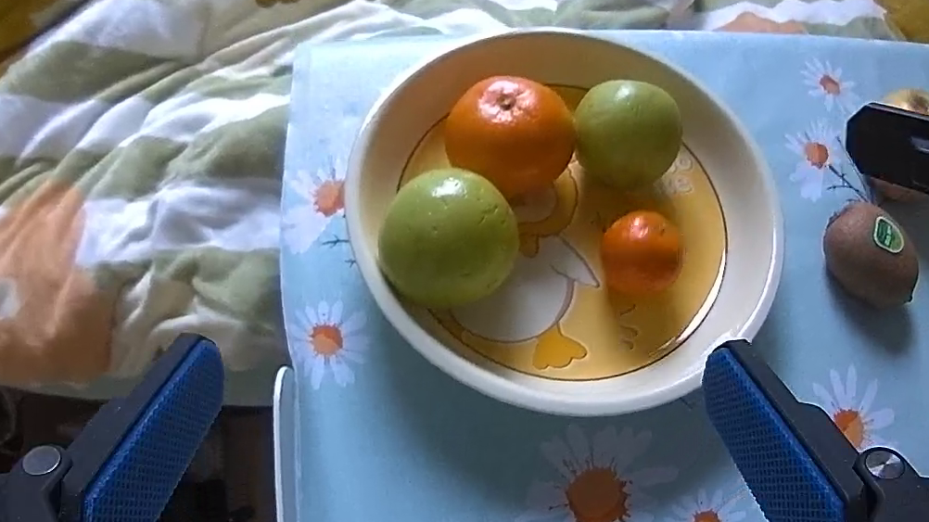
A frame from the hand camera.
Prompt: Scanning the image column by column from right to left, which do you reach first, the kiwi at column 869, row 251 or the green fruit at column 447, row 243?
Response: the kiwi

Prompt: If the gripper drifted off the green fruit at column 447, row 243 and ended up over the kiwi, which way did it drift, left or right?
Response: right

